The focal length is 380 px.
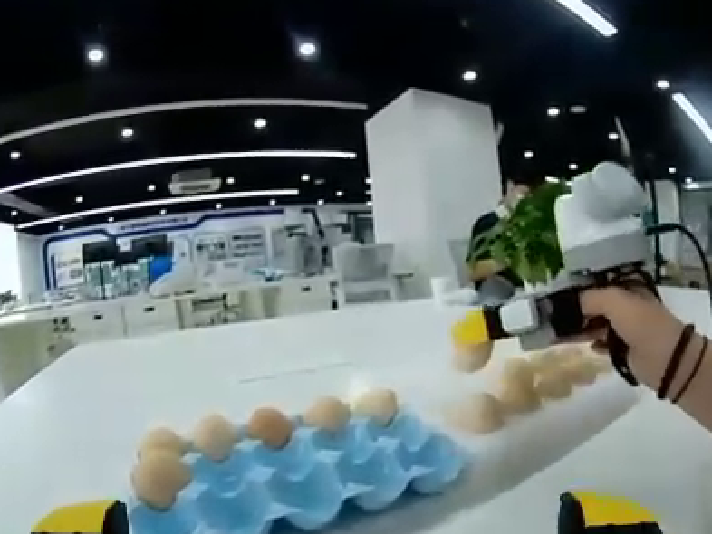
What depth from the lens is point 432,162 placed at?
3.721 meters

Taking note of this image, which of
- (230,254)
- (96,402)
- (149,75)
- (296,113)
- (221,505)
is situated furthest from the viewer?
(230,254)

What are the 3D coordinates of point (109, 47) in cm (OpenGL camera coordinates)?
(-203.7, 199.2, -240.2)

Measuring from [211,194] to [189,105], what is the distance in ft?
7.613

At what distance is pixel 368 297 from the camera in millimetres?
3265

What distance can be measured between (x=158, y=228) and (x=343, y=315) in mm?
5680

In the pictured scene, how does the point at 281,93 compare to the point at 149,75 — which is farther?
the point at 281,93

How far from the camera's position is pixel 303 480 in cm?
22.9

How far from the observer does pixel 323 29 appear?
2923 millimetres

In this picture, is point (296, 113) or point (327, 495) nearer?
point (327, 495)

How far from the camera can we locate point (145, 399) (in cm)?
49.0

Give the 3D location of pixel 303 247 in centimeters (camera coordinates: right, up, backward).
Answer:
(-51.7, 20.2, -379.5)

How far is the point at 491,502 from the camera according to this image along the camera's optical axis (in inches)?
8.98

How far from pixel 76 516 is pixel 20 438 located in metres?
0.454

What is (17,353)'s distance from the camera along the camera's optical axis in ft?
7.337

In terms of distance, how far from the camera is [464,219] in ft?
12.556

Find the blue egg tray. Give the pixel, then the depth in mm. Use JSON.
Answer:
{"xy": [294, 482], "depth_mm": 226}

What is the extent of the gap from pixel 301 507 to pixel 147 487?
0.105m
